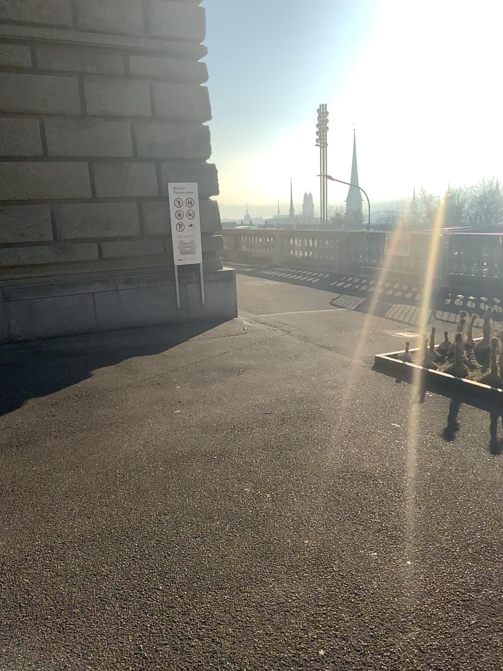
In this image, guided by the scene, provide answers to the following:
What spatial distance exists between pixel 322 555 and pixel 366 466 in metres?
0.97

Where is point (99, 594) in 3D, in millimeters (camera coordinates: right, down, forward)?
(-618, 1093, 2281)

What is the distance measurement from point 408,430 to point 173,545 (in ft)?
4.85

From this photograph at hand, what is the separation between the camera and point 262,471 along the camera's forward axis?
335cm

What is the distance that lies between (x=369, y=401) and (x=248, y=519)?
6.46 feet

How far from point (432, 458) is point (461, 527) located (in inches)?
31.0

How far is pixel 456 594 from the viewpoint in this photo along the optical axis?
87.3 inches

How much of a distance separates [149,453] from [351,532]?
150 cm

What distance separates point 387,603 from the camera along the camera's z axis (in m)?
2.18

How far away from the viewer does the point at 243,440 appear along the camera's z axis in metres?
3.82

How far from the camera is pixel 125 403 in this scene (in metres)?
4.57

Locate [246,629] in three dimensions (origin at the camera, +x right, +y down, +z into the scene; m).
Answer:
(-0.02, 1.11, 2.06)

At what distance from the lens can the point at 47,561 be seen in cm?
253

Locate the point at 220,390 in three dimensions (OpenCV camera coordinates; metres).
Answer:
(-0.26, 0.54, 4.81)

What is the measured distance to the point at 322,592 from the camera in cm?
225

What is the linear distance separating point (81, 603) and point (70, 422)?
2.12 metres

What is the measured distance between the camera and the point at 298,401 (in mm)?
4559

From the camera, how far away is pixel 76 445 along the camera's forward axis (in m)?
3.77
